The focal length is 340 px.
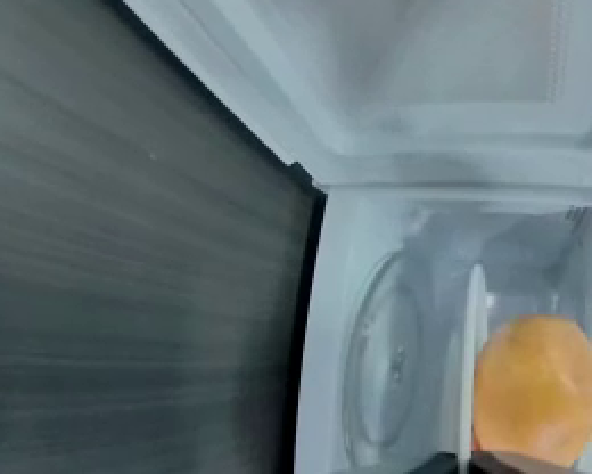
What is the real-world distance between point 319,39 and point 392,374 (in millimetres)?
297

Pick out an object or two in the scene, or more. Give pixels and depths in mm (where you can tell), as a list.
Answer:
- food [540, 388]: 98 mm
- thin white plate [472, 397]

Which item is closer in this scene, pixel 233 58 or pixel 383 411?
pixel 233 58

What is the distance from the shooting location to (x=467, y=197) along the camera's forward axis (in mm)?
218

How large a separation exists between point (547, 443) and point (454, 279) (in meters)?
0.354

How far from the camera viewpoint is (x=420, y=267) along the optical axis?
386mm

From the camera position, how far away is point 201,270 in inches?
8.75

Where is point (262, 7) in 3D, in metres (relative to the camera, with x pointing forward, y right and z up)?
(0.152, -0.022, 0.100)

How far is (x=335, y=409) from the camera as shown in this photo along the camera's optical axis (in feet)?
0.775

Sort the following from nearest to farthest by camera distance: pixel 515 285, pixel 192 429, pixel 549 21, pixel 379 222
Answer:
pixel 549 21 → pixel 192 429 → pixel 379 222 → pixel 515 285

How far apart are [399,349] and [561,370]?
25.3 centimetres

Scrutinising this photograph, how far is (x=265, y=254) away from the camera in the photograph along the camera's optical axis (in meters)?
0.262

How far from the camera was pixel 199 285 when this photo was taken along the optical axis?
0.724 ft

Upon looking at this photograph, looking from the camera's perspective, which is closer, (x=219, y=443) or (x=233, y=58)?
(x=233, y=58)

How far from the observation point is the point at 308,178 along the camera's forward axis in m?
0.286

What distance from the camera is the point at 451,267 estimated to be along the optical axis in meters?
0.431

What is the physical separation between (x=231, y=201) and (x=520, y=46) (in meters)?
0.186

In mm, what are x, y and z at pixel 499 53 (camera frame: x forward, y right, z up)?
(123, 77, 82)
